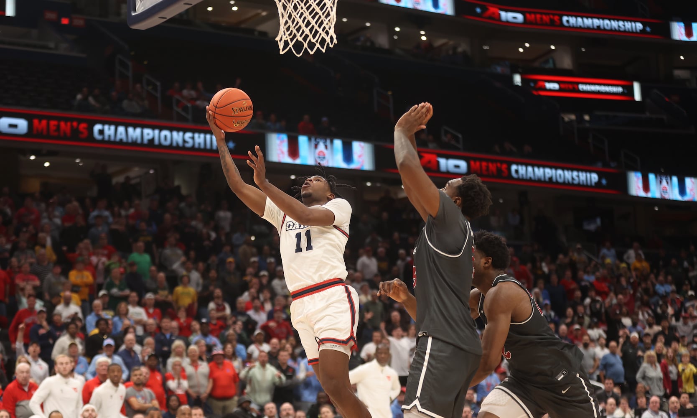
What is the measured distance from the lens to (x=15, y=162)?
2172cm

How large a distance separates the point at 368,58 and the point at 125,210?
40.8 feet

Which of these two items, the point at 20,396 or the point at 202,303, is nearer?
the point at 20,396

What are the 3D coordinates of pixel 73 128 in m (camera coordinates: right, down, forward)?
(-5.70, -1.66, 17.27)

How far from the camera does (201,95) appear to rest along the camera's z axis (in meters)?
20.8

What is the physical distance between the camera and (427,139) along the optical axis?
22.5 meters

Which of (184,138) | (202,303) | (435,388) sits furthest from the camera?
(184,138)

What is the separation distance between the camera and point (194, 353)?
484 inches

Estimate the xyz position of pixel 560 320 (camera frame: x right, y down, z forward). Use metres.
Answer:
(4.78, 2.52, 18.84)

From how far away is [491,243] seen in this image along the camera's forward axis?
5566mm

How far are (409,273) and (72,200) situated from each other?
7455 mm

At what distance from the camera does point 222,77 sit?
2494 cm

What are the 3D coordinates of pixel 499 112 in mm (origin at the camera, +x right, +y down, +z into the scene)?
(5329, -3413, 29406)

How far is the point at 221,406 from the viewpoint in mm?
12359

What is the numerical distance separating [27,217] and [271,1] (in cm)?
1462

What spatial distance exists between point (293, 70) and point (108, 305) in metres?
14.2

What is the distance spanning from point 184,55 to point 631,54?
1915 centimetres

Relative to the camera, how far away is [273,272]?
16.5 metres

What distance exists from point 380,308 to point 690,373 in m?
6.64

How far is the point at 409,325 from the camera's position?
49.9 feet

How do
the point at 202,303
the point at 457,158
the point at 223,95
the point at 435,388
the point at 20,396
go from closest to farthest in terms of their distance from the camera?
the point at 435,388
the point at 223,95
the point at 20,396
the point at 202,303
the point at 457,158

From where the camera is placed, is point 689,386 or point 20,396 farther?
point 689,386

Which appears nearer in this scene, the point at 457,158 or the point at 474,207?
the point at 474,207
